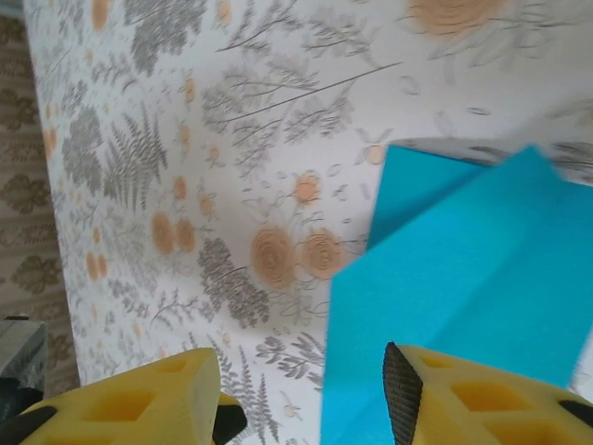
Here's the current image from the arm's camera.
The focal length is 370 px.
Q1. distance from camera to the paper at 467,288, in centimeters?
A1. 14.4 centimeters or so.

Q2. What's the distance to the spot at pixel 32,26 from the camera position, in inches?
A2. 20.9 inches, roughly.

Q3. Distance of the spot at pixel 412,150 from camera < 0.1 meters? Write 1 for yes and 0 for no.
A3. 0

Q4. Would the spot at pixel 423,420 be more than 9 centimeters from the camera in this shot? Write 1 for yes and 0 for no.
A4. 0

